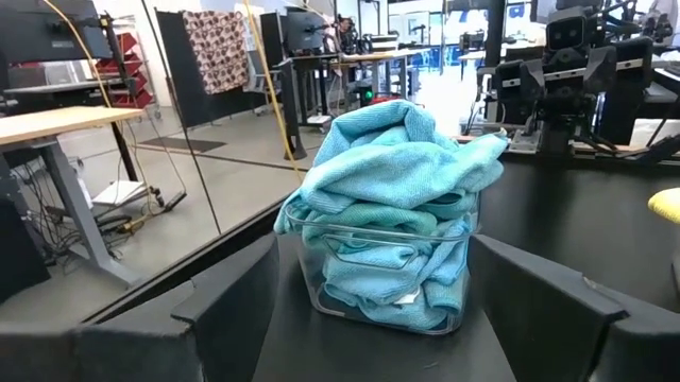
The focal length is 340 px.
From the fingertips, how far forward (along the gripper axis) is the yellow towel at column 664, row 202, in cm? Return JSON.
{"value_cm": 16.1}
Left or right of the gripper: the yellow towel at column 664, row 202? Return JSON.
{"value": "right"}
